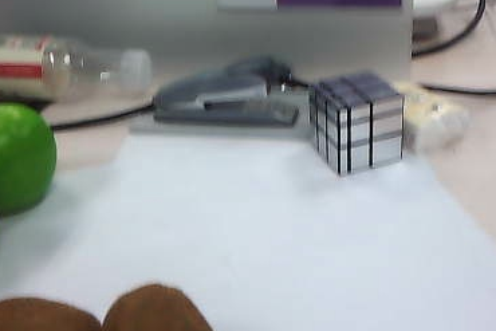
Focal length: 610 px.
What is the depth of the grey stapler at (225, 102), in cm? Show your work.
True span ≈ 5.3 cm
Endpoints: (225, 125), (226, 67)
Span in the image = sqrt((226 - 225)^2 + (125 - 67)^2) = 58 px
Distance = focal length * true span / span in the image = 610 * 5.3 / 58 = 55.7 cm
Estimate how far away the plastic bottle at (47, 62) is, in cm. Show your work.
True span ≈ 6.3 cm
Endpoints: (46, 98), (49, 36)
Span in the image = sqrt((49 - 46)^2 + (98 - 36)^2) = 62 px
Distance = focal length * true span / span in the image = 610 * 6.3 / 62 = 62.0 cm
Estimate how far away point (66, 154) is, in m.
0.542
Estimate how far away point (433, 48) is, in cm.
69.6
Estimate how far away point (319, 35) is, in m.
0.606
